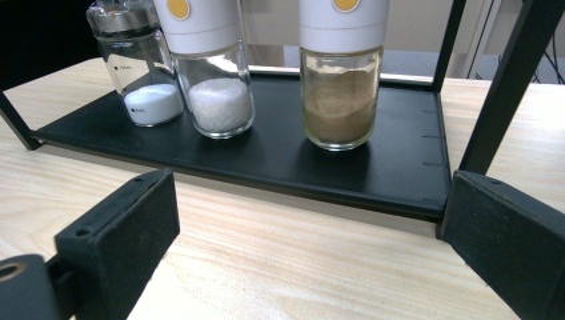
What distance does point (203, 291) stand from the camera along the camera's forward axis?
16.2 centimetres

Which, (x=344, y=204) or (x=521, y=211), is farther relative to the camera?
(x=344, y=204)

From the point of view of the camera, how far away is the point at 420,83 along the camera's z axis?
0.32 m

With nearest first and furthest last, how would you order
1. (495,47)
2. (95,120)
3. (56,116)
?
(95,120)
(56,116)
(495,47)

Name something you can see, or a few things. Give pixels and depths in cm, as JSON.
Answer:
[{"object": "brown jar", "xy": [340, 86], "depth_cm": 19.9}]

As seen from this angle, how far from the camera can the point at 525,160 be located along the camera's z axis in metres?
0.23

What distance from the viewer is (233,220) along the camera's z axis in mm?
203

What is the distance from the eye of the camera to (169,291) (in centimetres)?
16.3

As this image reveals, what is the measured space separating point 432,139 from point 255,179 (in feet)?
0.51

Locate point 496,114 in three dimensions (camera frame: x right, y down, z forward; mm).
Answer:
(93, -20, 124)

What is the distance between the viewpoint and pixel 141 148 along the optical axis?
268 mm

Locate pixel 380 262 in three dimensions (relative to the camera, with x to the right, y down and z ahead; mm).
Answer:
(58, 60, 169)

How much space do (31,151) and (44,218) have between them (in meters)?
0.12

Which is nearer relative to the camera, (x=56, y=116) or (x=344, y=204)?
(x=344, y=204)

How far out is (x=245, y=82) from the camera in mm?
248

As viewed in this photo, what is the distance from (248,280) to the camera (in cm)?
16.5

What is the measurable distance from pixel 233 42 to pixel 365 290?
0.19 meters
